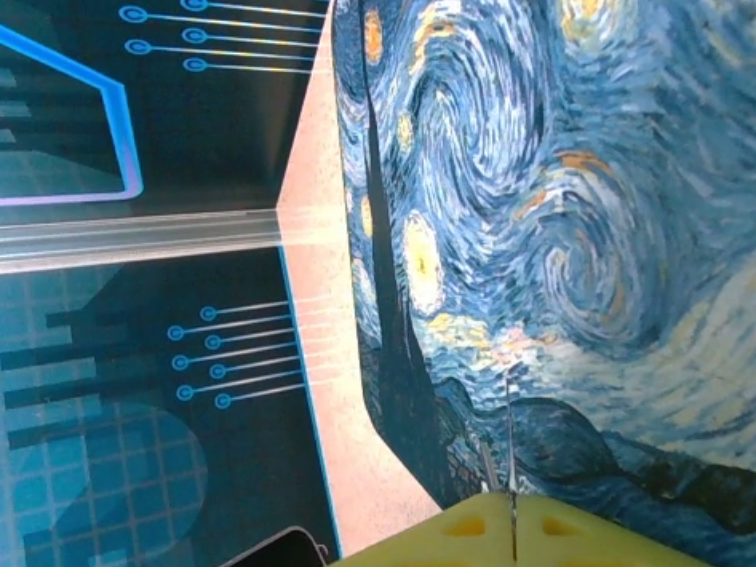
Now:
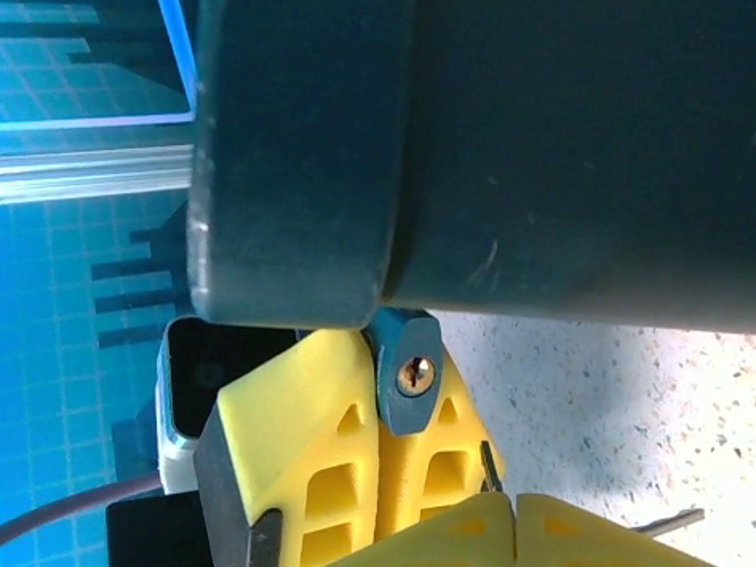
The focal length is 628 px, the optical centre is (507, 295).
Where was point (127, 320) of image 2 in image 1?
[43, 415]
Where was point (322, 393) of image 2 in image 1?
out of view
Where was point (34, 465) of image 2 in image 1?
out of view
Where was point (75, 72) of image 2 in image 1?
out of view
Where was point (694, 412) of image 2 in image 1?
out of view
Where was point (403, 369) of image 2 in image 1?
out of view
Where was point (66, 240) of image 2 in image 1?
out of view
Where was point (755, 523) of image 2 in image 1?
out of view
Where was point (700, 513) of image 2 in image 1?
out of view
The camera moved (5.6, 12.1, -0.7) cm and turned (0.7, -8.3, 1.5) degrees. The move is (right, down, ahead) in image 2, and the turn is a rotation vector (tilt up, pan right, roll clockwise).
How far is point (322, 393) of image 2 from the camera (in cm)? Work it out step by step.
Match in image 1: out of view, so can't triangulate
Depth ≈ 12.2 cm
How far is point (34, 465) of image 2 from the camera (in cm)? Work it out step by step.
Match in image 1: out of view, so can't triangulate
Depth ≈ 67.0 cm
